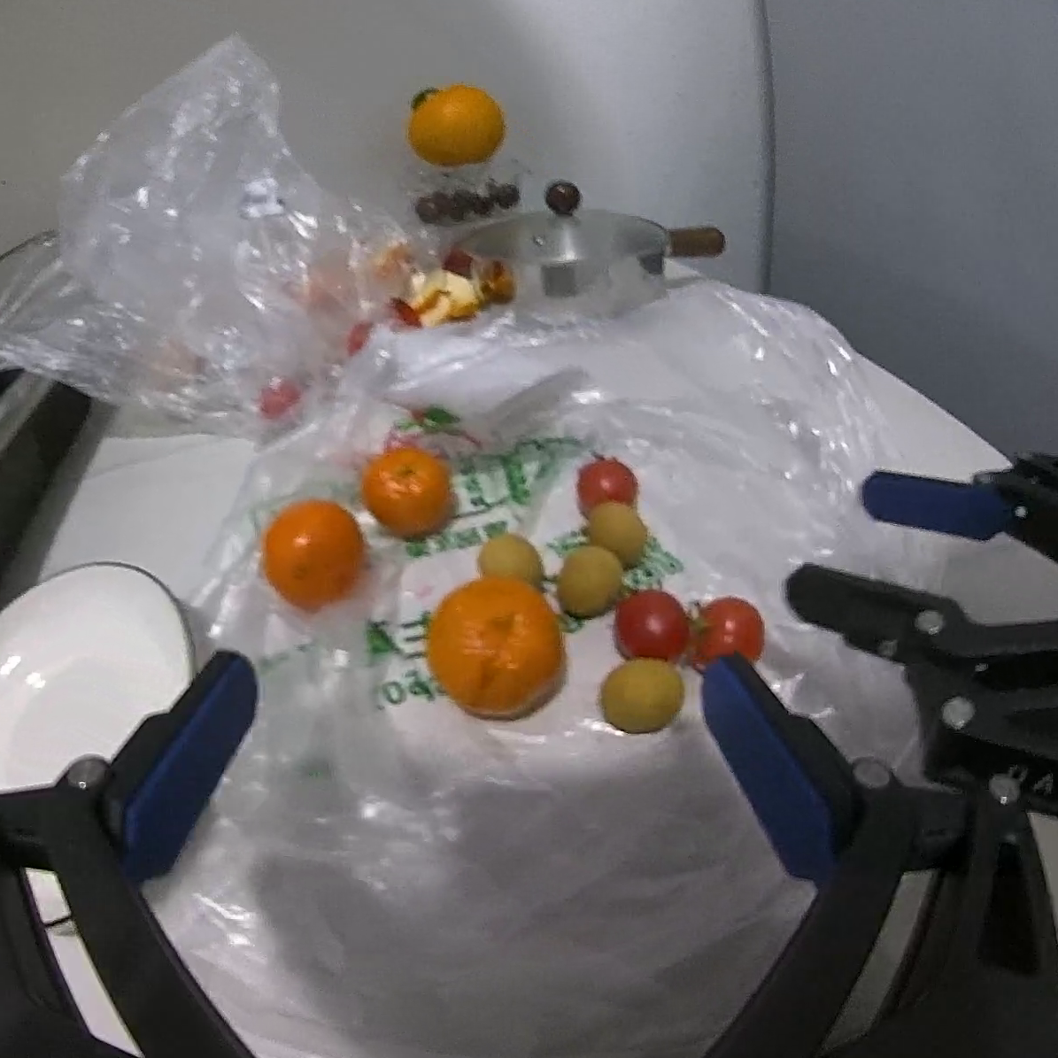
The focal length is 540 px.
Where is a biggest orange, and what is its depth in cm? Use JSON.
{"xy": [495, 645], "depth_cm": 15.8}
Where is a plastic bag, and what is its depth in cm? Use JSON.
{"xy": [568, 785], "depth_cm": 15.5}
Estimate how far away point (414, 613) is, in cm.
21.7
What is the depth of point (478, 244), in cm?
39.1
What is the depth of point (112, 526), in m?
0.29
